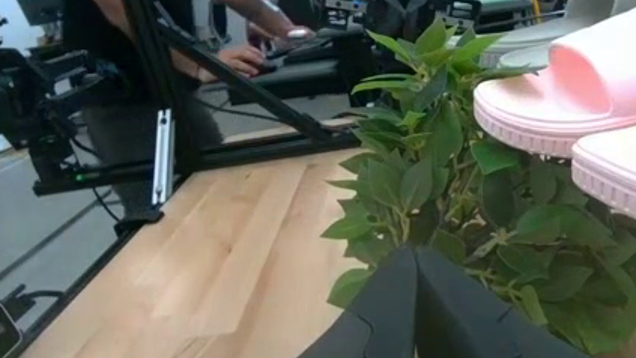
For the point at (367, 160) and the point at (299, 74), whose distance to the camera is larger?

the point at (299, 74)

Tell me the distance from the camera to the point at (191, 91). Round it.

approx. 0.80 metres

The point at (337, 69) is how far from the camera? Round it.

approx. 1.11 metres

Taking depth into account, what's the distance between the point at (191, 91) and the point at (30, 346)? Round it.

approx. 0.45 metres

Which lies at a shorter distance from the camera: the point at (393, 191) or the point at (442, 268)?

the point at (442, 268)

